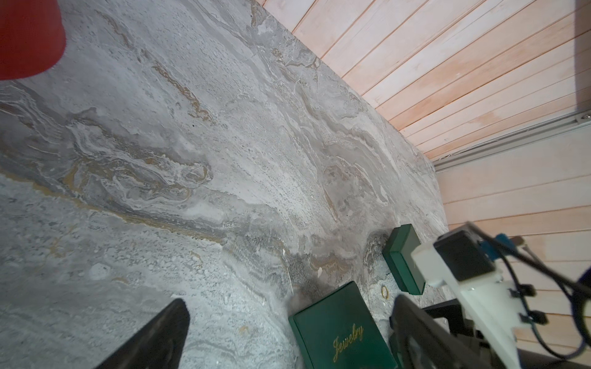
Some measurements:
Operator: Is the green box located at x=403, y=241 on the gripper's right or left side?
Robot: right
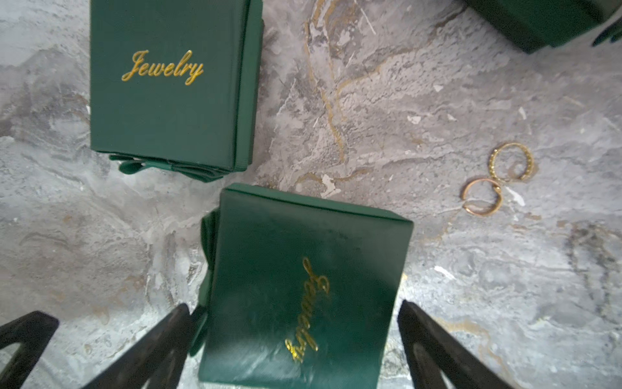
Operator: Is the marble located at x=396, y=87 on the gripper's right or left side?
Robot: right
